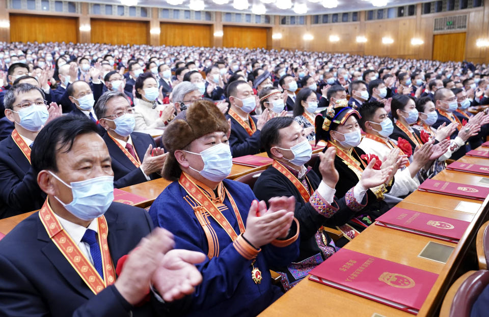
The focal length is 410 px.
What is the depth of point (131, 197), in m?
2.582
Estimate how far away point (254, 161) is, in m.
3.734
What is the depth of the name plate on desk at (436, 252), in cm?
186.7
